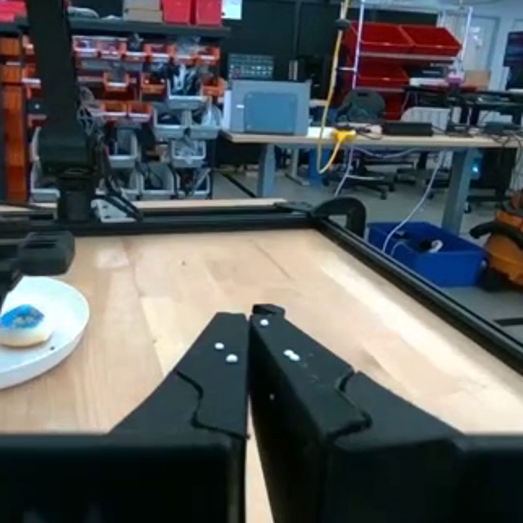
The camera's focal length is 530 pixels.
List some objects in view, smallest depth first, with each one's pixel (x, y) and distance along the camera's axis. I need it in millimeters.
gray metal box: [273, 108]; 2296 mm
blue plastic bin: [460, 262]; 2418 mm
red storage bin: [374, 38]; 2969 mm
red storage bin: [426, 41]; 3078 mm
red storage bin: [379, 75]; 3086 mm

